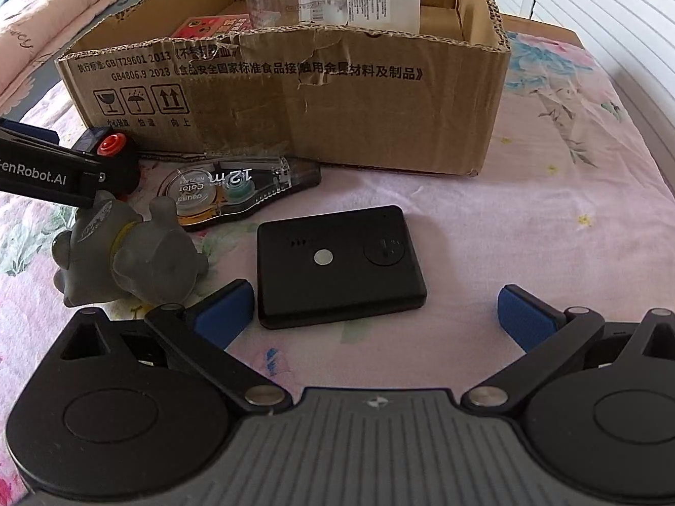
[request] For my lab report, what is the width of the black case?
[reply] 6.5 centimetres.
[request] Tell me which of the grey toy and the cardboard box at [318, 92] is more distant from the lens.
[reply] The cardboard box.
[request] How long would a straight line from the black case at [371, 275] to the cardboard box at [318, 92] be?
[reply] 8.1 centimetres.
